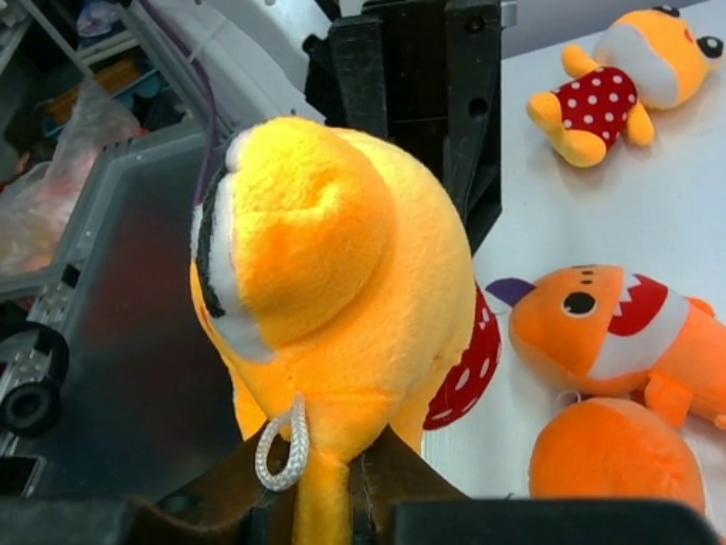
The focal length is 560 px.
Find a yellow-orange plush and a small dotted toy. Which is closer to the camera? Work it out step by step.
Yellow-orange plush: at (603, 331), depth ~ 40.4 cm
Small dotted toy: at (648, 61), depth ~ 54.3 cm
Depths: 40.4 < 54.3
Answer: yellow-orange plush
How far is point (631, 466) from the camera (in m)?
0.345
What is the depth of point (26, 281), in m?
0.872
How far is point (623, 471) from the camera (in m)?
0.346
